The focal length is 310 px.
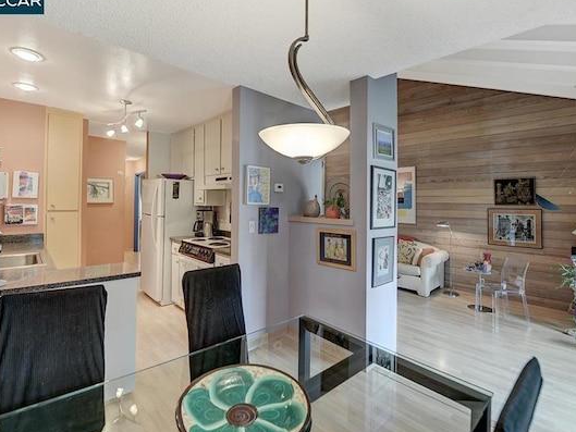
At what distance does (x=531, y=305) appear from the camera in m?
4.47

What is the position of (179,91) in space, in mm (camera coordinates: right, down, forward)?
(-1104, -1252, 3036)

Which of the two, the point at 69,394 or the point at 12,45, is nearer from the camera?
the point at 69,394

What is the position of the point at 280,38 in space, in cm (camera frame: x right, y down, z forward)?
(-5, -115, 199)

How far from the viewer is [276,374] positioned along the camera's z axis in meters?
1.39

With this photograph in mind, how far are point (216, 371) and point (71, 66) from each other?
2.64 metres

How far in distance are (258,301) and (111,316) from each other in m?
1.37

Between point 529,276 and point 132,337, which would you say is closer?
point 132,337

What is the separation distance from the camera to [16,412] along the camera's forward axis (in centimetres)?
115

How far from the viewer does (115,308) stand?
6.68 feet

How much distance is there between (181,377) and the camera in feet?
5.42

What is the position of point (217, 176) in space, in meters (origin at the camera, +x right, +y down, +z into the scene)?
(-0.90, -0.49, 3.81)

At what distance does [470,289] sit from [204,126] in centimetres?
488

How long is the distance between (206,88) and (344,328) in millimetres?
2601

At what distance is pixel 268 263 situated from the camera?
311cm

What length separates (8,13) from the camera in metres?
1.58

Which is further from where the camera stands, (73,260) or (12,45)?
(73,260)

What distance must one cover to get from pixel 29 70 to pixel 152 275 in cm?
273

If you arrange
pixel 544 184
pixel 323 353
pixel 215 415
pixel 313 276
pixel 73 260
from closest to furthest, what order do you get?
1. pixel 215 415
2. pixel 323 353
3. pixel 313 276
4. pixel 73 260
5. pixel 544 184

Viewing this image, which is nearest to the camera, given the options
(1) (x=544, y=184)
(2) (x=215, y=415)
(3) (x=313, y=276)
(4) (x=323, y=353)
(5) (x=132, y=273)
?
(2) (x=215, y=415)

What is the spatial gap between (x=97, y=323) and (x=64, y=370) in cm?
22

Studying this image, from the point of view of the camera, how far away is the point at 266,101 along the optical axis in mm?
3075

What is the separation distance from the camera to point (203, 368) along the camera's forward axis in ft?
5.27
